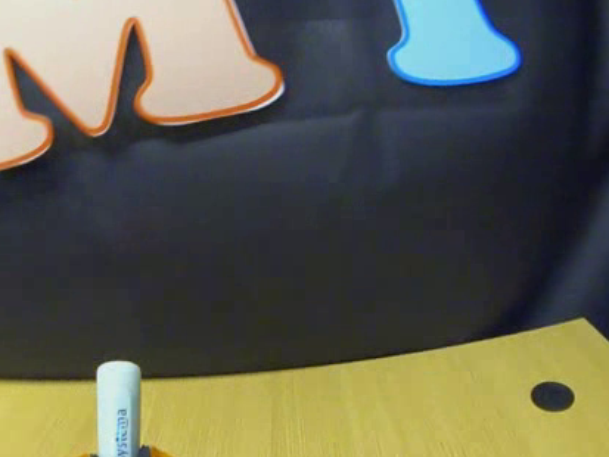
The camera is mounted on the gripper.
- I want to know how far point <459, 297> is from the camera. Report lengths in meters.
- Approx. 0.564 metres.
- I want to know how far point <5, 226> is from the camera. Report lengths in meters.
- Approx. 0.454 metres.
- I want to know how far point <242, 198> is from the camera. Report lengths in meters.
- Approx. 0.488 metres.
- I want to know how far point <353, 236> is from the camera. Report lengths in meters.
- Approx. 0.518 metres.
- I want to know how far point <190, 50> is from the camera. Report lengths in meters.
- Approx. 0.437 metres.
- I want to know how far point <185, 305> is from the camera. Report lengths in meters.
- Approx. 0.520 metres.
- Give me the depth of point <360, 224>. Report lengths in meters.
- Approx. 0.514 metres.
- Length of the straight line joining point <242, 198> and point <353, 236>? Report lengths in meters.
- Approx. 0.129 metres.
